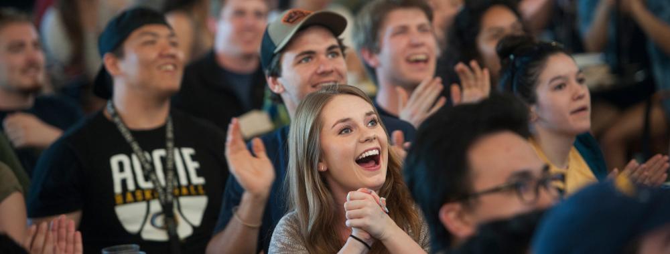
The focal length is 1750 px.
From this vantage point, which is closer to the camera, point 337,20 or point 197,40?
point 337,20

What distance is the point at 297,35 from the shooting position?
746cm

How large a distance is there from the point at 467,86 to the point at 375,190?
2233 mm

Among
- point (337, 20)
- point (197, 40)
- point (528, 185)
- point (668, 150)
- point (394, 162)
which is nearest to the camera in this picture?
point (528, 185)

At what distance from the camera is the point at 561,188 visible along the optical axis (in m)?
6.41

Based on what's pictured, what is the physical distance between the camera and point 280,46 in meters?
7.41

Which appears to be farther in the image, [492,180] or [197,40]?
[197,40]

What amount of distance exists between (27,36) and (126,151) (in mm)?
2399

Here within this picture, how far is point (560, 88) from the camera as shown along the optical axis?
696 centimetres

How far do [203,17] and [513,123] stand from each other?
7927 mm

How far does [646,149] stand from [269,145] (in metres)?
1.91

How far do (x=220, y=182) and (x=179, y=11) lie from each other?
3.72 metres

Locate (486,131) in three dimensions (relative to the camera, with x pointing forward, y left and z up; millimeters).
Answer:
(4070, -352, -10)

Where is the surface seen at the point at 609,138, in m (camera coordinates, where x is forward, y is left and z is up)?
(10.19, -1.59, -0.06)

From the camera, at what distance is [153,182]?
7727 millimetres

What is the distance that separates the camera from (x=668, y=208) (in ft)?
10.0

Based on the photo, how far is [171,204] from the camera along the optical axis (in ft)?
25.1

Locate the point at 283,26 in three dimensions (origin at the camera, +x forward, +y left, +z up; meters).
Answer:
(7.50, 0.22, 0.43)

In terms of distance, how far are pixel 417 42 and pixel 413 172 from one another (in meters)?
4.26

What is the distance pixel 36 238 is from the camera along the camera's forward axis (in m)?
6.11

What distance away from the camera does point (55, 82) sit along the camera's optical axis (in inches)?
484

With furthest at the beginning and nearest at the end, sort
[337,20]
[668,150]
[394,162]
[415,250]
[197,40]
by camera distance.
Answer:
[197,40], [668,150], [337,20], [394,162], [415,250]

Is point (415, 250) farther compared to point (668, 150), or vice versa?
point (668, 150)
